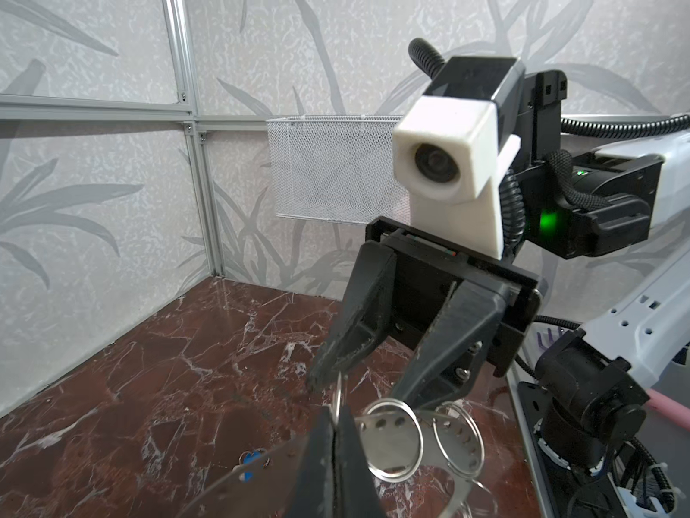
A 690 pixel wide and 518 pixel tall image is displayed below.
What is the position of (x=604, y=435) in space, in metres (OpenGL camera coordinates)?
(0.270, -0.172, -0.311)

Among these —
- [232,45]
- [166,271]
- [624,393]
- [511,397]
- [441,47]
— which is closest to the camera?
[624,393]

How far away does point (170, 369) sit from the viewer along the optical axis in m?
0.487

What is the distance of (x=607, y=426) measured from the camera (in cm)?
30.9

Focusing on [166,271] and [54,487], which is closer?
[54,487]

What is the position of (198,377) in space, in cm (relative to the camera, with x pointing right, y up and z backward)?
(-24.4, -18.3, -47.4)

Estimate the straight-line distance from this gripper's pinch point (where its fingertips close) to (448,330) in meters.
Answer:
0.065

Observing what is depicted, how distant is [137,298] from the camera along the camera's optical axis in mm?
625

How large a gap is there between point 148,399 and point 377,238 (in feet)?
1.496

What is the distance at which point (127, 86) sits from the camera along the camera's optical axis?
1.804ft

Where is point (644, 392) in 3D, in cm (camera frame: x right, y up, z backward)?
(29.6, -12.4, -29.8)

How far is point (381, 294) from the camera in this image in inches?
6.56

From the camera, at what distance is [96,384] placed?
0.455 m

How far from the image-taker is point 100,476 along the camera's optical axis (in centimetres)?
33.9

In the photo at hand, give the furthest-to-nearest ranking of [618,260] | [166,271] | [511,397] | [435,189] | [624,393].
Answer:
[166,271] > [618,260] > [511,397] > [624,393] > [435,189]

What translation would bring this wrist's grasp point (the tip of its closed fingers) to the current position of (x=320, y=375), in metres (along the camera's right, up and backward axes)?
(-0.008, 0.000, -0.041)

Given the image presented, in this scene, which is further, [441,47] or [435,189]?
[441,47]

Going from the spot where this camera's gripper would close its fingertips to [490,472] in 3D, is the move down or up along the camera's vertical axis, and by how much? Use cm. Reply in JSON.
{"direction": "down", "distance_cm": 19.3}

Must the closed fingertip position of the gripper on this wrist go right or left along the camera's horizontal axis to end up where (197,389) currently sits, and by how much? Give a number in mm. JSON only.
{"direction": "left", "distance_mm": 231}

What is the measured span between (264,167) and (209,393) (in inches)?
18.89

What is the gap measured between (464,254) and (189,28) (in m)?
0.784

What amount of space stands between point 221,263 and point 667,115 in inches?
38.37

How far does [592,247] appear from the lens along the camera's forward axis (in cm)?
20.8

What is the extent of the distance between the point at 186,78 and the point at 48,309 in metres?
0.515

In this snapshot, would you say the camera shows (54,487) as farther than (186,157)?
No

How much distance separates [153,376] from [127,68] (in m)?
0.543

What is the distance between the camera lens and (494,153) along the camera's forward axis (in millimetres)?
109
